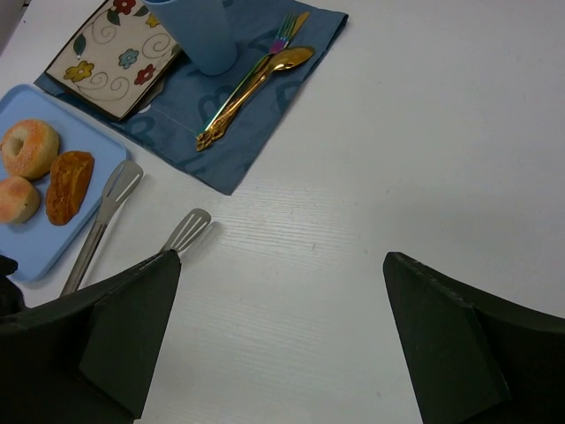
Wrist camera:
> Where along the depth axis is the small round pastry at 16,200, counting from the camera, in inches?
17.7 in
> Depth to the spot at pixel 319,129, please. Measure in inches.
16.3 in
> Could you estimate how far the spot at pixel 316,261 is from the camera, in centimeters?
36.1 cm
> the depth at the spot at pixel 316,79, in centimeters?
43.9 cm
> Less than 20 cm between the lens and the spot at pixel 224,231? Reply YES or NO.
NO
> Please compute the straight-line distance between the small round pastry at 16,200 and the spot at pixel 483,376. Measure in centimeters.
54.4 cm
